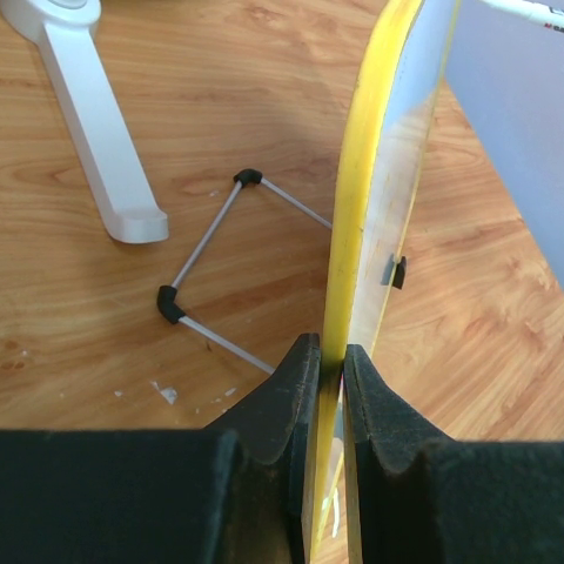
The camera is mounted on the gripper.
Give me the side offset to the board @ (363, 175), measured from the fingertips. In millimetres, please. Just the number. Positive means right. 6
